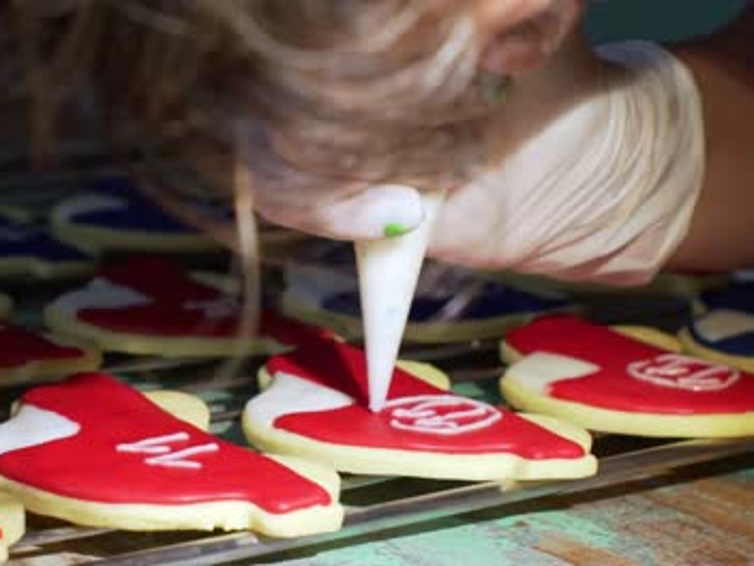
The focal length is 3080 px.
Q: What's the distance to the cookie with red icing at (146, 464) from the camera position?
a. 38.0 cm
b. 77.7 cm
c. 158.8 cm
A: b. 77.7 cm
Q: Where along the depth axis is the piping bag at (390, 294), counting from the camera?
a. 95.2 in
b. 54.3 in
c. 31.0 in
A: c. 31.0 in
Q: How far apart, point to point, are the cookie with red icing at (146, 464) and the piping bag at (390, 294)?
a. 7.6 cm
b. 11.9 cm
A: a. 7.6 cm
